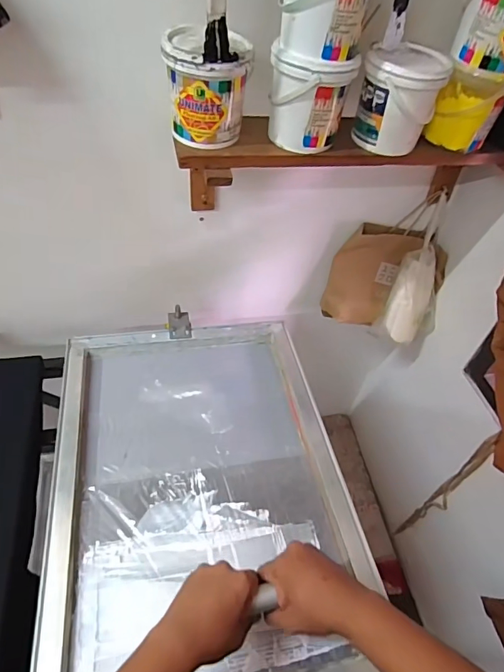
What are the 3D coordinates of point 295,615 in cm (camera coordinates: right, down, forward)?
(4.8, 31.2, 49.3)

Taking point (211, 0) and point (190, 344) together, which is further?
point (190, 344)

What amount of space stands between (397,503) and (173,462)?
0.961 m

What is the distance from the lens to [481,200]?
936 millimetres

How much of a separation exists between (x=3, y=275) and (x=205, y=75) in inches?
29.73

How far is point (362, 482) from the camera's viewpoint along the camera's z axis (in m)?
1.539

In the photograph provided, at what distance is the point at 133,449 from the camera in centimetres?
76.6

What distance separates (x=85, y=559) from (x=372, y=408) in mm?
1079

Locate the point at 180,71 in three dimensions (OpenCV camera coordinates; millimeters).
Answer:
(-94, -350, 586)

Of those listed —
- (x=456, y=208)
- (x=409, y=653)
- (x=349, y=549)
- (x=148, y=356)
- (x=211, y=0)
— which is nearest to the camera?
(x=409, y=653)

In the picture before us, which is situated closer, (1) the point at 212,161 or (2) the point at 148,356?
(1) the point at 212,161

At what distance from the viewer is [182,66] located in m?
0.582

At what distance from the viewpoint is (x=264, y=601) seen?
1.680ft

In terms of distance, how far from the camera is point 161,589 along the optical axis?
0.621 meters

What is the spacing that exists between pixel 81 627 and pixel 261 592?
258 mm

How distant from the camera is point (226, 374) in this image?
2.930ft

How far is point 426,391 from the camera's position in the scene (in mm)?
1228

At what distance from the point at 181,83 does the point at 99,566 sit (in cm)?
68.8

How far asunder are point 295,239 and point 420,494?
0.835 m

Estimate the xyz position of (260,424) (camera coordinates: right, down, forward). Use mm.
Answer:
(16, 164, 817)

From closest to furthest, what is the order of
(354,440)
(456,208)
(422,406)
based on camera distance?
(456,208)
(422,406)
(354,440)

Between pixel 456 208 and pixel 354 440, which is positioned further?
pixel 354 440

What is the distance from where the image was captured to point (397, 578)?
142.1 centimetres
